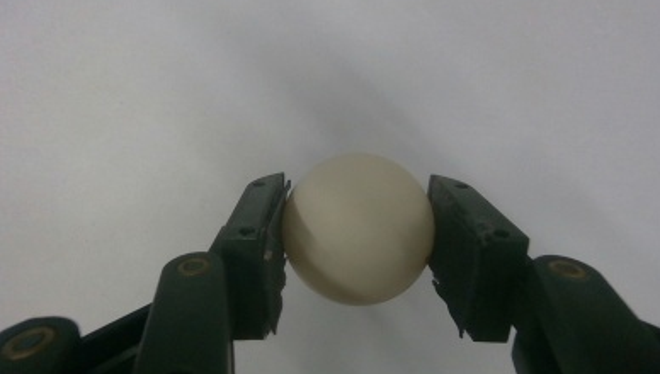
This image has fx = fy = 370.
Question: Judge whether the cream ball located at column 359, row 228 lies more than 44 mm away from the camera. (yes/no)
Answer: Yes.

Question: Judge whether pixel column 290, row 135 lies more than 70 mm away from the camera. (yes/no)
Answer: Yes.

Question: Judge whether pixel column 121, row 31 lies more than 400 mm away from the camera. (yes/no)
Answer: No.

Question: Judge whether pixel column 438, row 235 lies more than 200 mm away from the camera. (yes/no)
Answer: No.

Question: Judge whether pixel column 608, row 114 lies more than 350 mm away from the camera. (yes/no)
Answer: No.

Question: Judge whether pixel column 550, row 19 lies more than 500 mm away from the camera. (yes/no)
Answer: No.

